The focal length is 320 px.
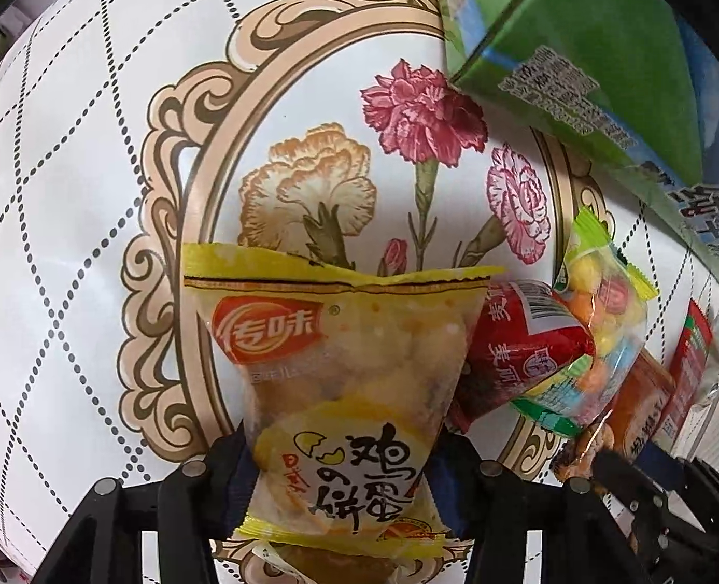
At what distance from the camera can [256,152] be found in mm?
88

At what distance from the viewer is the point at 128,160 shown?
0.082 meters

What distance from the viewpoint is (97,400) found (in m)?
0.078

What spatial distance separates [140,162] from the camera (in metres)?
0.083
